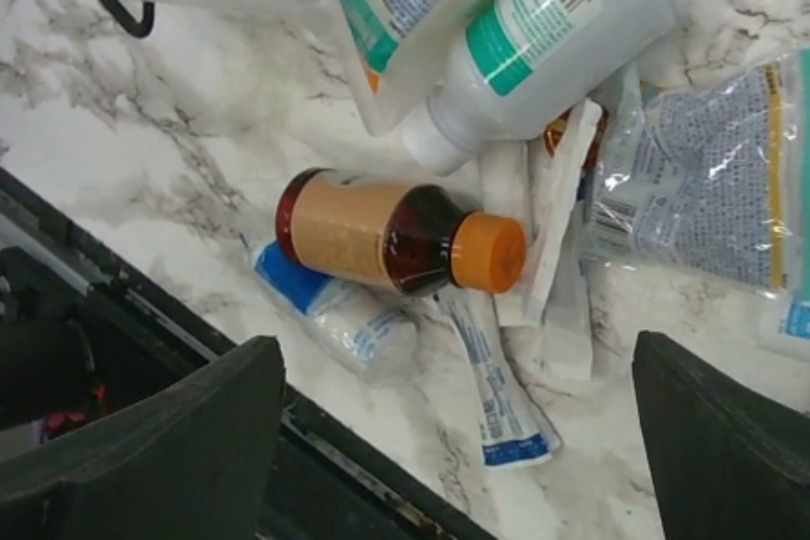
1. how long is the amber bottle @ (401, 236) actually, not in the image
Measure in centimetres.
In the real world, the longest dimension of the amber bottle @ (401, 236) is about 10.4 cm.
2. I'm about to grab the amber bottle @ (401, 236). How wide is it? Measure in centimetres.
To grasp the amber bottle @ (401, 236), the gripper must open about 4.1 cm.
3. From where the camera stands, is the white bottle @ (591, 4) or the amber bottle @ (401, 236) closer?
Of the white bottle @ (591, 4) and the amber bottle @ (401, 236), the one in front from the camera's view is the white bottle.
4. Looking at this photo, what's the depth of the orange cap? Measure in centimetres.
As far as I can tell, the orange cap is 25.4 cm from the camera.
